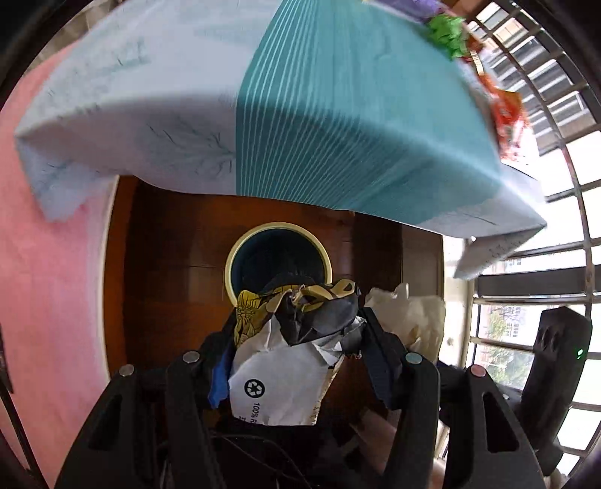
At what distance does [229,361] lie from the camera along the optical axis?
0.081 meters

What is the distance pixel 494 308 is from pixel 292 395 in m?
0.695

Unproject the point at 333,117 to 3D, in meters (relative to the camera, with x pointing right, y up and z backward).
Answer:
(0.019, 0.078, -0.115)

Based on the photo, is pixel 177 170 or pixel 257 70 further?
pixel 177 170

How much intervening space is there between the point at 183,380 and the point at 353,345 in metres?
0.070

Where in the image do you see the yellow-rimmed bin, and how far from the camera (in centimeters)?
(279, 260), 72.2 centimeters

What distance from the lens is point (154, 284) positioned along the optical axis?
0.660 meters

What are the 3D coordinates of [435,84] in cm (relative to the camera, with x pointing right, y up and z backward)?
(12.6, 15.7, -14.2)

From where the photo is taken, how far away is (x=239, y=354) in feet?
0.265

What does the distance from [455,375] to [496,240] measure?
365 millimetres

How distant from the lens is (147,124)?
0.114 meters

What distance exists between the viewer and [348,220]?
82.5 centimetres

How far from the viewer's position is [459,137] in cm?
13.7

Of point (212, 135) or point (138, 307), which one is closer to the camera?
point (212, 135)

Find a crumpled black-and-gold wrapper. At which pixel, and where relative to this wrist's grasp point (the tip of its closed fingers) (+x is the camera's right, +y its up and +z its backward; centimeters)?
(301,312), offset (0.1, 1.2, 4.4)

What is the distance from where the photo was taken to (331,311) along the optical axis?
0.289 feet

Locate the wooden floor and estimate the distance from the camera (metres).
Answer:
(169, 263), 0.680 metres

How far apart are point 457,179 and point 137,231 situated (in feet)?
2.811

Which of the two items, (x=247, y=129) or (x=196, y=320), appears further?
(x=196, y=320)

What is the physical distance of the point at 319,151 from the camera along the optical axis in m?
0.145
